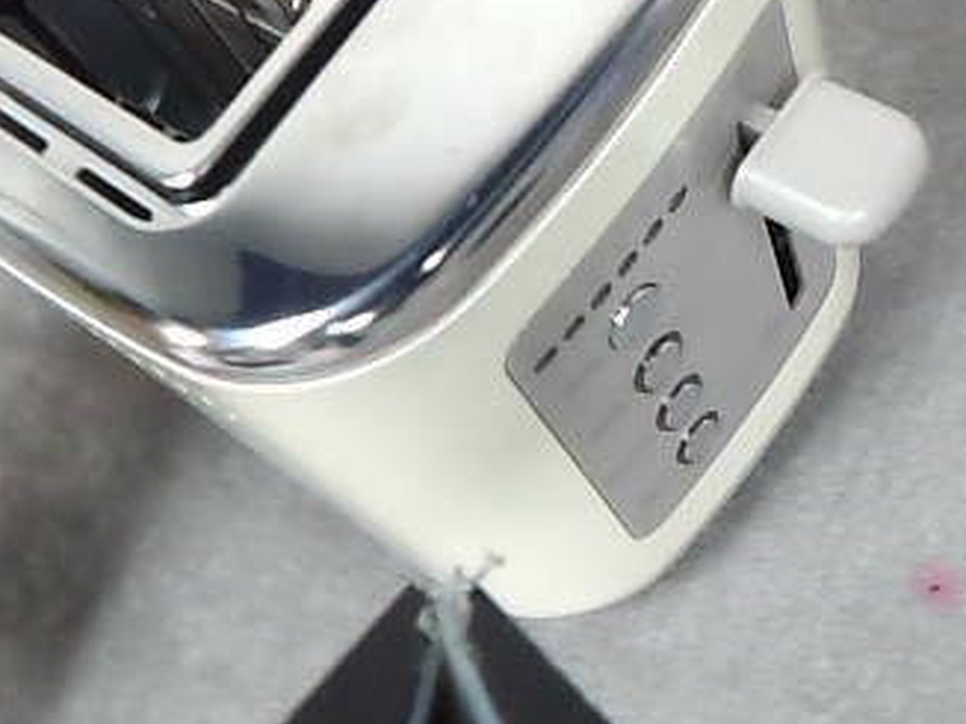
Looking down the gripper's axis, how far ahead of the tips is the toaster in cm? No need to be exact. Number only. 11
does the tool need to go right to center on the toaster No
